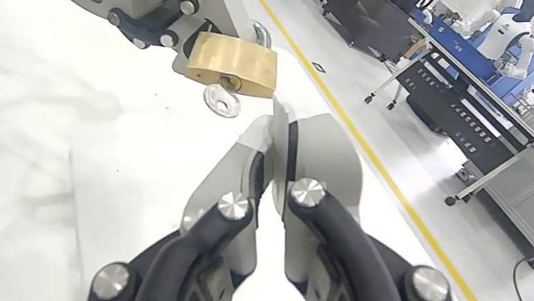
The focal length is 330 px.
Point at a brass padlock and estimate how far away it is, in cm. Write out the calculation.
Position in the image: (234, 67)
Endpoints: (227, 89), (241, 38)
Size in pixels = sqrt((241 - 227)**2 + (89 - 38)**2) = 53 px
Real size ~ 2.9 cm
Depth = focal length * real size / size in pixels = 330 * 2.9 / 53 = 18.1 cm
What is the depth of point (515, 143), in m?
2.332
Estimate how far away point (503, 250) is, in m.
2.415
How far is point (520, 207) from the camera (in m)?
2.549
